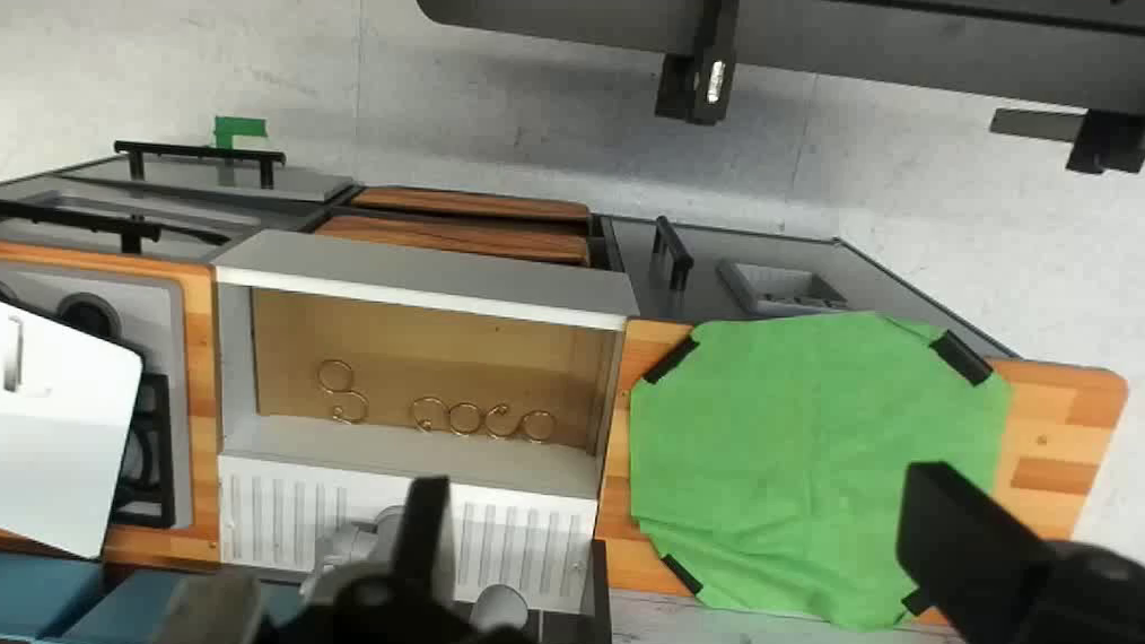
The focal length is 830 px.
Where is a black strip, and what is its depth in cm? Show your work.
Location: (949, 346)
Endpoints: (940, 338), (985, 379)
Span in pixels = √((985 - 940)² + (379 - 338)²) = 61 px
Physical span ≈ 4.9 cm
Depth = focal length · physical span / span in pixels = 830 · 4.9 / 61 = 66.7 cm
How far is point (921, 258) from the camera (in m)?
1.18
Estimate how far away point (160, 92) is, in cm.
116.3
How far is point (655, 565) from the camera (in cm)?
75.1
